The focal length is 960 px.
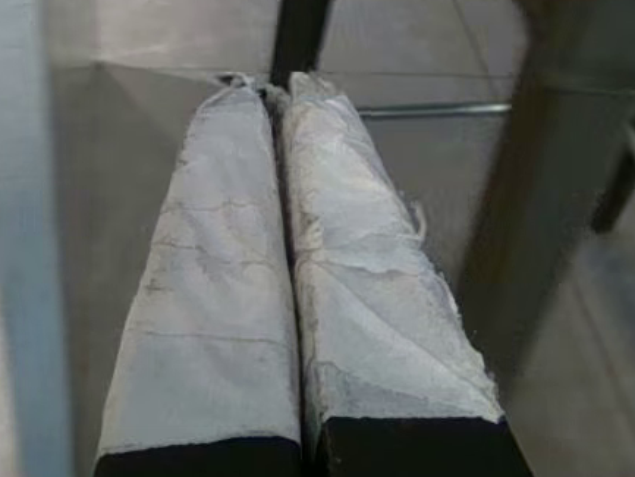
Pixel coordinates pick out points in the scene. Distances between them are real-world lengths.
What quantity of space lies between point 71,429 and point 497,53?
851 mm

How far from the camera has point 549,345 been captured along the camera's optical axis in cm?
99.7

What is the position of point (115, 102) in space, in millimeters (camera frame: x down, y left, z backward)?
(-170, 252, -1150)

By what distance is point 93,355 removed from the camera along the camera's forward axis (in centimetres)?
88.9

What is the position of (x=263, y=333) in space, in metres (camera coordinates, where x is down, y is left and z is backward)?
(0.009, 0.005, -0.088)

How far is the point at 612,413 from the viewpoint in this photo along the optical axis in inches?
37.54

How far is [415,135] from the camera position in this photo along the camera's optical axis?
1.187 metres

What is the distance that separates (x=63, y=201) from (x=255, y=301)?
1.700ft

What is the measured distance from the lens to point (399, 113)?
119.4 cm

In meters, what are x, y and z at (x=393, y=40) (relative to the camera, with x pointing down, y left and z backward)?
(-0.275, -0.102, -1.322)

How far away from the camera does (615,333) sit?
102.2 cm

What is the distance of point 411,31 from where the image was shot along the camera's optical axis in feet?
4.405

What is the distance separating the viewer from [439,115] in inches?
47.41

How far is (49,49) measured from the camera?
1.576ft
